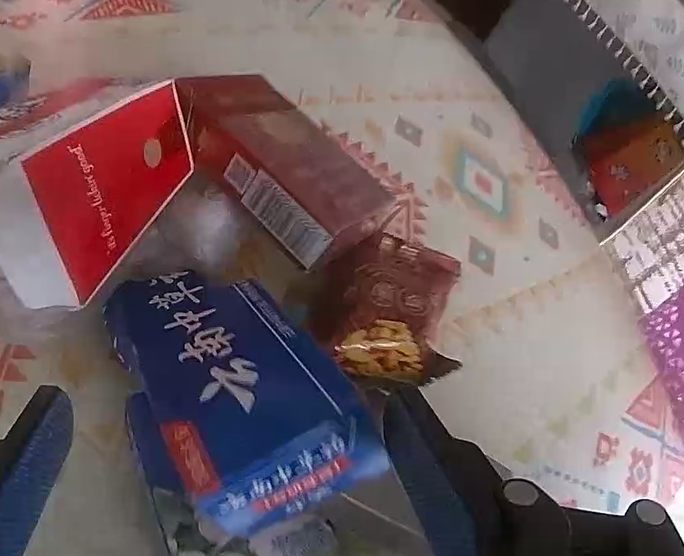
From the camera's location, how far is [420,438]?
9.4 cm

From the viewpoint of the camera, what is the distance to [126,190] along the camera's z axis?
139 millimetres

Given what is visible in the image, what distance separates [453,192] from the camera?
285mm

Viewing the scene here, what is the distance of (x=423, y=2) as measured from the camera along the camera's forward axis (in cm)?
40.6

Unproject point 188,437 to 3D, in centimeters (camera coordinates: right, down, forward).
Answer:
(-3.5, 3.9, 10.9)

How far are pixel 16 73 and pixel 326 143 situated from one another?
13.9cm

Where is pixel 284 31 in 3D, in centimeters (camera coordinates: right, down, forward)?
(-3.2, -16.5, 30.0)

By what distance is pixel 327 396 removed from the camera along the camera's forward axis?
11.9cm

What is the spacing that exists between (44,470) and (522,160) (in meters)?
0.34

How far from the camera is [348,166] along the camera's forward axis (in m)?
0.20

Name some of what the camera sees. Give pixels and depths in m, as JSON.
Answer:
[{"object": "dark red box", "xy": [289, 162], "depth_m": 0.175}, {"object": "brown snack wrapper", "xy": [393, 306], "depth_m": 0.187}, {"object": "red-and-white carton", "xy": [89, 202], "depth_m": 0.124}]

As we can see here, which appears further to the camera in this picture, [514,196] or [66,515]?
[514,196]

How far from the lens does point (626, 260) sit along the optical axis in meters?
0.65

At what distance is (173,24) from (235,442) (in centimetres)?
26.5

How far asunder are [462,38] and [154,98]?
1.124 ft

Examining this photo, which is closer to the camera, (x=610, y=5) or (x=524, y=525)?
(x=524, y=525)

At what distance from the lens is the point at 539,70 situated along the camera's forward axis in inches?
62.11

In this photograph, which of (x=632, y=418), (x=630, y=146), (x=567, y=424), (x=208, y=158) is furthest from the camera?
(x=630, y=146)
